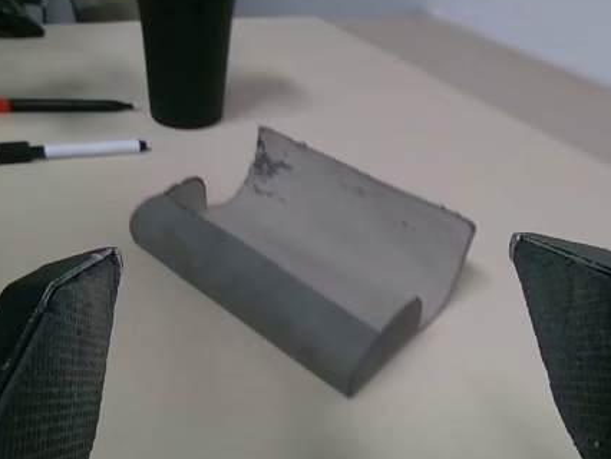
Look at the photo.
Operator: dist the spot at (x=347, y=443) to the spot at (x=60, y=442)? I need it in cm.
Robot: 17.8
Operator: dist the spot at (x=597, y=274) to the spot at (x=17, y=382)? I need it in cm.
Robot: 7.5
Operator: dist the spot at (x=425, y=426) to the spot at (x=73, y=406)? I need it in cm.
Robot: 19.5
